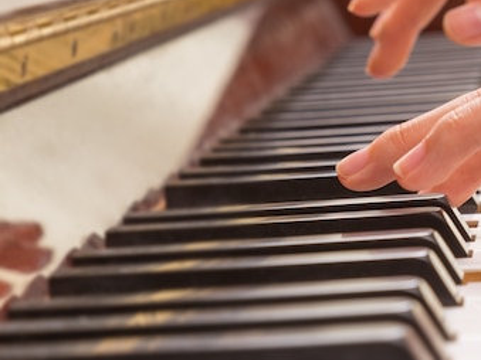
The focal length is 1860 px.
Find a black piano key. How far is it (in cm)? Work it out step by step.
Pixel: (236, 298)
Edges: (10, 306), (432, 294)
Span in pixels = sqrt((432 - 10)^2 + (306 - 294)^2) = 422 px
True span: about 9.0 cm
Distance = focal length * true span / span in pixels = 1860 * 9.0 / 422 = 39.7 cm
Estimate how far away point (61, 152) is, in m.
0.466
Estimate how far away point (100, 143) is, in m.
0.490
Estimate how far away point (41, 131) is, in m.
0.461
